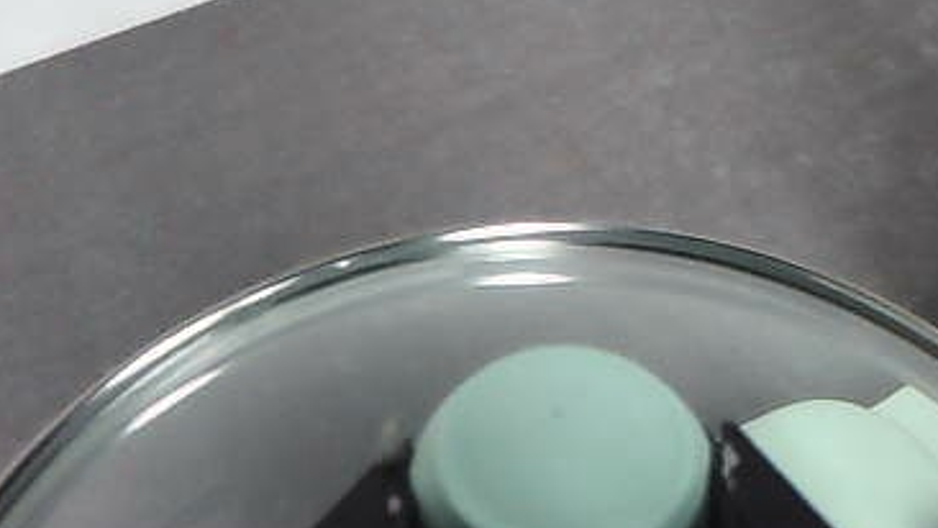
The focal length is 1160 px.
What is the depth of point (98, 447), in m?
0.160
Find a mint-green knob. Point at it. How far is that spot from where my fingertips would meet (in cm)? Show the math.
Where the fingertips would meet: at (574, 473), depth ≈ 12.3 cm
Mint-green knob: at (559, 467), depth ≈ 10.7 cm
Forward = object depth - fingertip depth = 10.7 - 12.3 = -1.6 cm
Right of the fingertips ≈ -0.1 cm
Down from the fingertips ≈ -0.4 cm
Straight-line distance = √(forward² + right² + down²) = √((-1.6)² + (-0.1)² + (-0.4)²) = 1.7 cm
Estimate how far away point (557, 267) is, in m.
0.187
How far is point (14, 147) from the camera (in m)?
0.531
